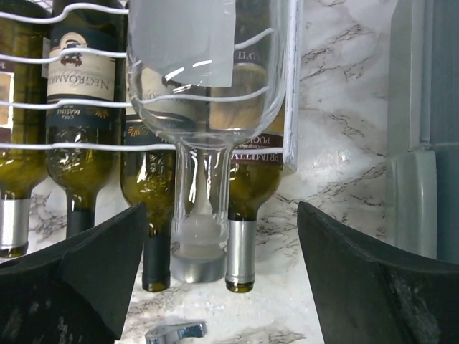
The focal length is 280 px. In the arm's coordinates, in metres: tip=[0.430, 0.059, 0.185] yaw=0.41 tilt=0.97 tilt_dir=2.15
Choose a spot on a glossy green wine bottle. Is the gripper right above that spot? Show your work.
Glossy green wine bottle: pixel (255, 175)
Where the gripper would land: (228, 209)
Gap right in the picture ≈ 0.003 m
Gap up in the picture ≈ 0.025 m
Picture right, in the arm's axes = (cos(yaw), sin(yaw)) = (cos(0.41), sin(0.41)) = (0.917, 0.399)
Picture up, in the arm's axes = (-sin(yaw), cos(yaw)) = (-0.399, 0.917)
Move = gap right · picture right + gap up · picture up = 0.003 · (0.917, 0.399) + 0.025 · (-0.399, 0.917) = (-0.007, 0.024) m
Target = tip + move = (0.430, 0.059) + (-0.007, 0.024) = (0.423, 0.083) m
Length of the move = √((-0.007)² + 0.024²) = 0.025 m
Lined up (within 0.02 m)? 0.025 ≥ 0.02, so no
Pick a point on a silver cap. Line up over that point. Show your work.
Silver cap: pixel (188, 269)
Where the gripper would land: (228, 209)
Gap right in the picture ≈ -0.018 m
Gap up in the picture ≈ -0.031 m
Picture right, in the arm's axes = (cos(yaw), sin(yaw)) = (cos(0.41), sin(0.41)) = (0.917, 0.399)
Picture up, in the arm's axes = (-sin(yaw), cos(yaw)) = (-0.399, 0.917)
Move = gap right · picture right + gap up · picture up = -0.018 · (0.917, 0.399) + (-0.031) · (-0.399, 0.917) = (-0.004, -0.036) m
Target = tip + move = (0.430, 0.059) + (-0.004, -0.036) = (0.426, 0.023) m
Length of the move = √((-0.004)² + (-0.036)²) = 0.036 m
Lined up before the move (within 0.02 m)? 0.036 ≥ 0.02, so no
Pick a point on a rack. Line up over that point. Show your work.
Rack: pixel (292, 99)
Where the gripper would land: (228, 209)
Gap right in the picture ≈ 0.038 m
Gap up in the picture ≈ 0.063 m
Picture right, in the arm's axes = (cos(yaw), sin(yaw)) = (cos(0.41), sin(0.41)) = (0.917, 0.399)
Picture up, in the arm's axes = (-sin(yaw), cos(yaw)) = (-0.399, 0.917)
Move = gap right · picture right + gap up · picture up = 0.038 · (0.917, 0.399) + 0.063 · (-0.399, 0.917) = (0.010, 0.073) m
Target = tip + move = (0.430, 0.059) + (0.010, 0.073) = (0.440, 0.132) m
Length of the move = √(0.010² + 0.073²) = 0.074 m
Lined up before the move (within 0.02 m)? 0.074 ≥ 0.02, so no
